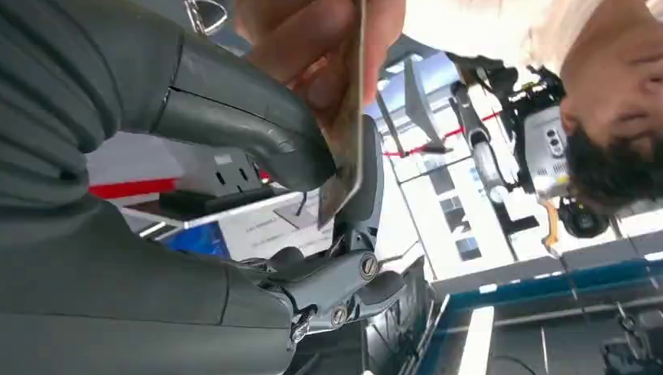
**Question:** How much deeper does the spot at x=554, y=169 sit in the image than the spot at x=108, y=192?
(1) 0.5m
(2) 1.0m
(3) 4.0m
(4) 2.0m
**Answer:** 1

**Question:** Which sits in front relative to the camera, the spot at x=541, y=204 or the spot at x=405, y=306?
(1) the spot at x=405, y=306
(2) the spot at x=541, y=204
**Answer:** 2

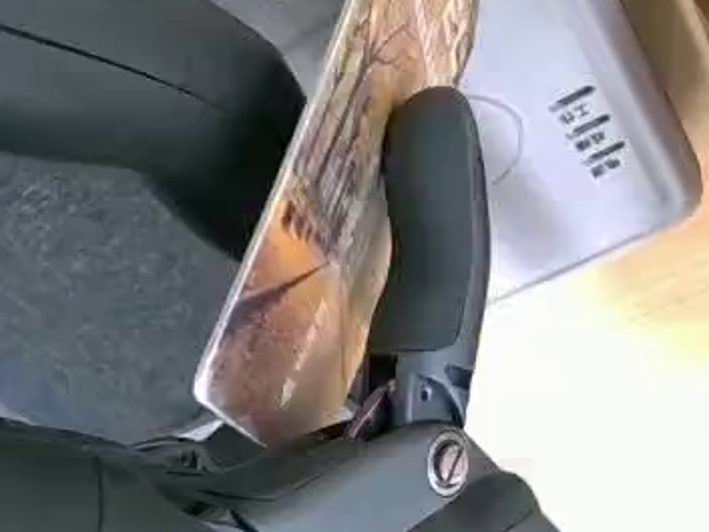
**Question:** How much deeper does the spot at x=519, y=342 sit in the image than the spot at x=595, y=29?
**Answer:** 0.1m

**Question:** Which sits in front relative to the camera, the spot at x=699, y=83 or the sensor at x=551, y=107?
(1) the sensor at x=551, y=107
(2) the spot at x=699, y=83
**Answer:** 1

